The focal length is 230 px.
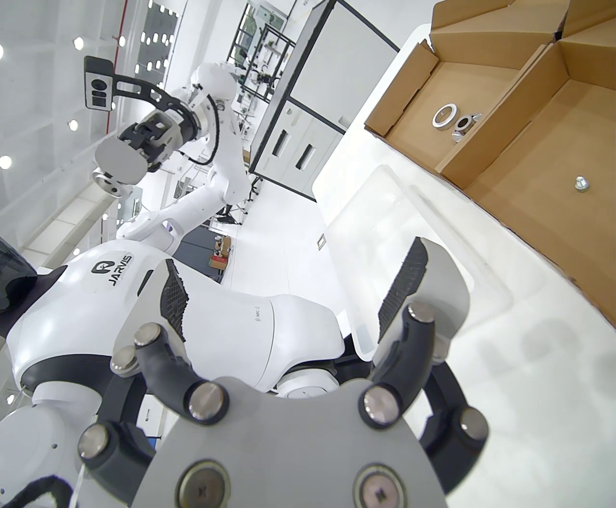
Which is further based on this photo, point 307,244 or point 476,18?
point 307,244

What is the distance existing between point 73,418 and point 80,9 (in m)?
6.02

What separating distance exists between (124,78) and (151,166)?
0.12 meters

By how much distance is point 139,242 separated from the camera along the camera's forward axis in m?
0.47

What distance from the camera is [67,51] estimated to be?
346.1 cm

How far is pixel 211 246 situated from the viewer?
205.85 inches

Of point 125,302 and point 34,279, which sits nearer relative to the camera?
point 125,302

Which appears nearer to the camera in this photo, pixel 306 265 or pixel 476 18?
pixel 476 18

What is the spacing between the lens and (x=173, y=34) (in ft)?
15.22

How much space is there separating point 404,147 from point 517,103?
0.25 metres

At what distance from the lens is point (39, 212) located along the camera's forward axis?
4122 millimetres

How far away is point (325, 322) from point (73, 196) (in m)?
6.63

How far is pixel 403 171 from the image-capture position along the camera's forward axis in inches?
20.09

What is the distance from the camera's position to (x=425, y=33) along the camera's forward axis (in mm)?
576

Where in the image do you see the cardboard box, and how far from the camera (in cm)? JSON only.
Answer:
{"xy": [411, 89], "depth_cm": 53.3}

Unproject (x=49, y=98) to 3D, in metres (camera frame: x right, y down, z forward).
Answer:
(-4.066, -2.478, 3.548)

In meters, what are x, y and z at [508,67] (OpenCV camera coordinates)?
(0.367, -0.306, 0.346)

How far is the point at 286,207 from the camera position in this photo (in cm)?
352.8
